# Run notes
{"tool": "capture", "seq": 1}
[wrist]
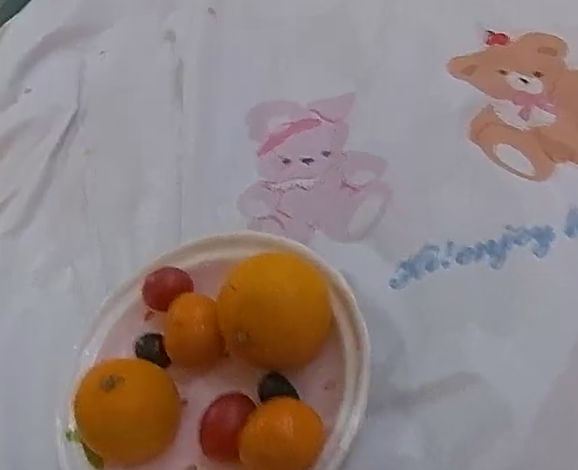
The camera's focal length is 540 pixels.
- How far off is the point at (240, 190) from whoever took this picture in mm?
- 389 mm
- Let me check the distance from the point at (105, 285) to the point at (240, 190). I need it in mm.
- 121 mm
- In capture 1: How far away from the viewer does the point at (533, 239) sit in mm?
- 275 mm
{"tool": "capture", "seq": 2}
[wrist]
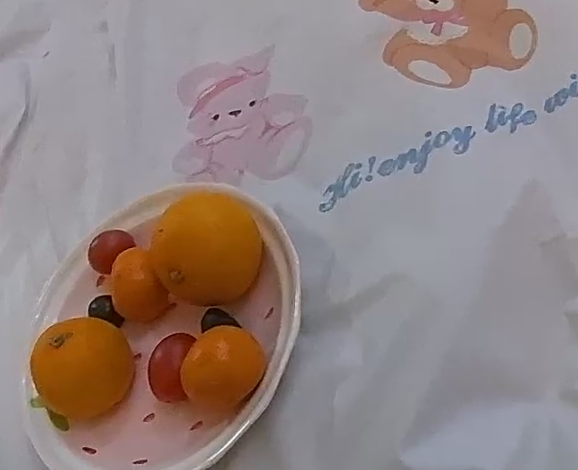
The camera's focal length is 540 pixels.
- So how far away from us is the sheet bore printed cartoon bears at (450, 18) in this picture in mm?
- 332 mm
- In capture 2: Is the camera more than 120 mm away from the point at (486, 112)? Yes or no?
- Yes
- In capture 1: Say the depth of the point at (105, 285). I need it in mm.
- 379 mm
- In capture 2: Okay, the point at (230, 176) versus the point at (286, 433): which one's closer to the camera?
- The point at (286, 433)
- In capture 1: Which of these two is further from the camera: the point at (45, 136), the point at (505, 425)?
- The point at (45, 136)
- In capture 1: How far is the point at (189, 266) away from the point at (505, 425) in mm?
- 219 mm
